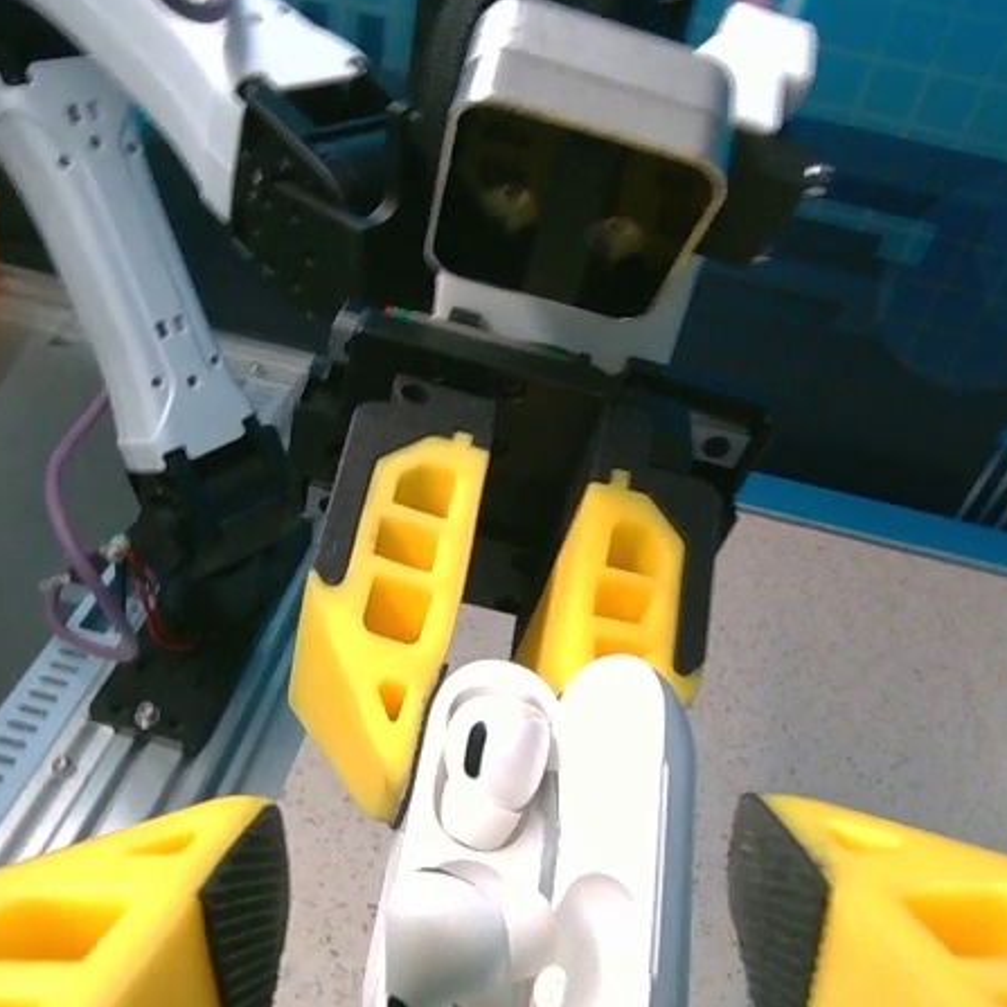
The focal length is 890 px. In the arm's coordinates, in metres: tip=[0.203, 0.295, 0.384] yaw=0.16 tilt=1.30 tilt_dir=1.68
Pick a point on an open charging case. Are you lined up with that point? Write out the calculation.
Open charging case: pixel (622, 848)
Going straight down, the gripper lands at: (472, 944)
Error right in the image: about 0.018 m
Error up in the image: about 0.008 m
Image right, in the arm's axes = (cos(yaw), sin(yaw)) = (cos(0.16), sin(0.16)) = (0.987, 0.159)
Image up, in the arm's axes = (-sin(yaw), cos(yaw)) = (-0.159, 0.987)
Move = error right * image right + error up * image up = 0.018 * (0.987, 0.159) + 0.008 * (-0.159, 0.987) = (0.016, 0.011) m
Target = tip + move = (0.203, 0.295) + (0.016, 0.011) = (0.219, 0.306) m
Distance to move = sqrt(0.016^2 + 0.011^2) = 0.019 m
Lined up (within 0.02 m)? 0.019 < 0.02, so yes
